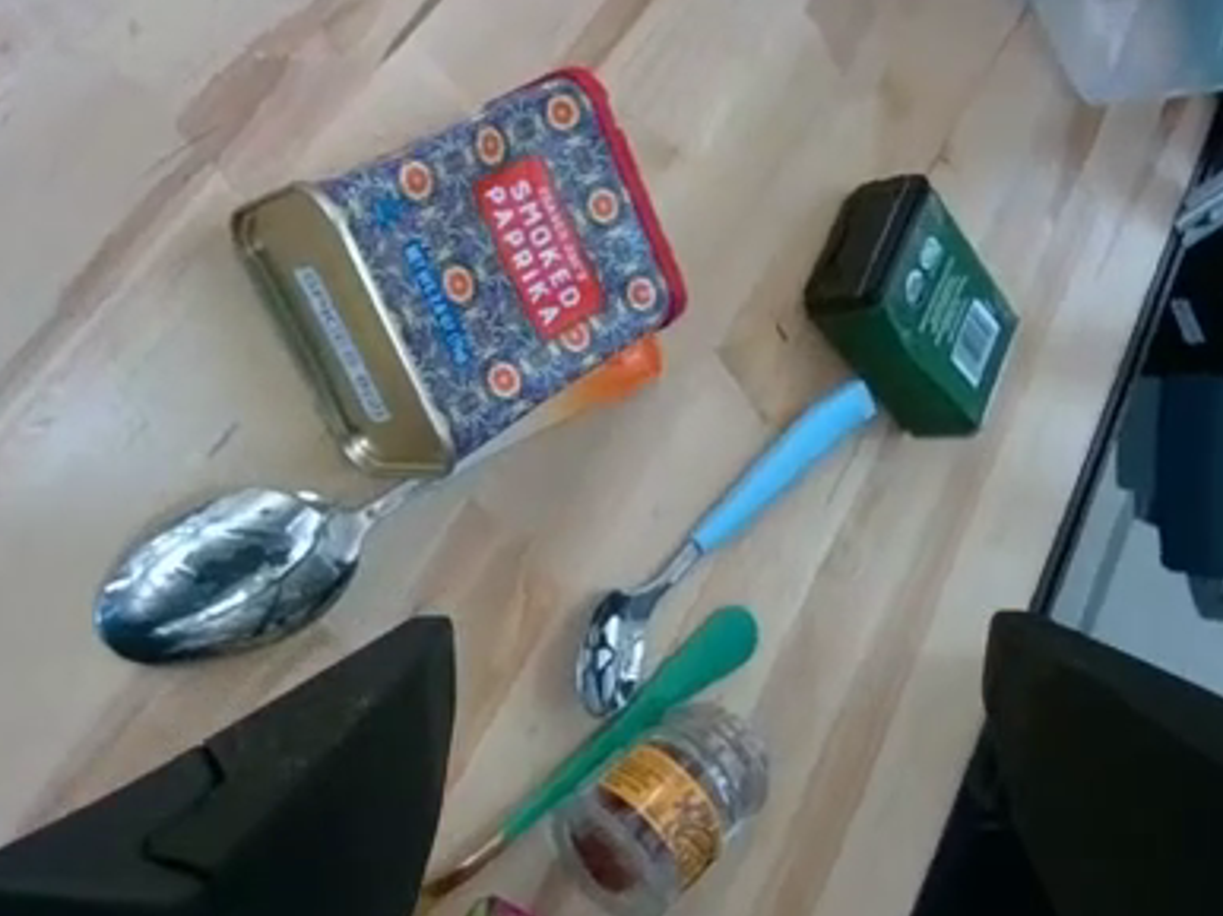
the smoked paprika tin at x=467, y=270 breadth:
2.3 in
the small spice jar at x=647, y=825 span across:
1.5 in
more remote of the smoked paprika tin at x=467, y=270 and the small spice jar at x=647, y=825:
The small spice jar
